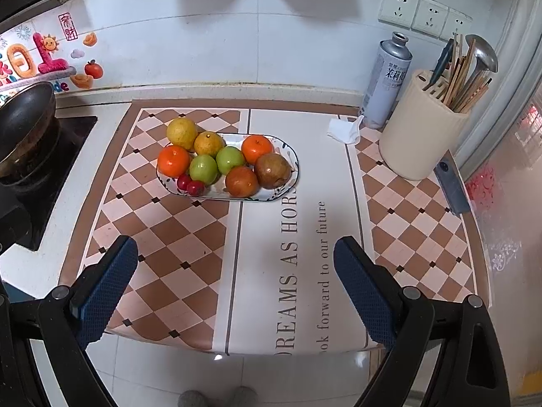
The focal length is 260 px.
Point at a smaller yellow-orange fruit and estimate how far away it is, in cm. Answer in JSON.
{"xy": [210, 144], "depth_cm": 47.8}
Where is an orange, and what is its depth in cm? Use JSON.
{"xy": [174, 161], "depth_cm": 46.0}
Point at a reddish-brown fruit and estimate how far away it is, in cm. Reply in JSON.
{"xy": [242, 182], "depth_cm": 41.6}
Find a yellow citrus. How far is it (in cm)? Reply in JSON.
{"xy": [181, 133], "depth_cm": 47.8}
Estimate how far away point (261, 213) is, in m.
0.451
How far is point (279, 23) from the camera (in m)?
0.470
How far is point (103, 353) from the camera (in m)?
0.846
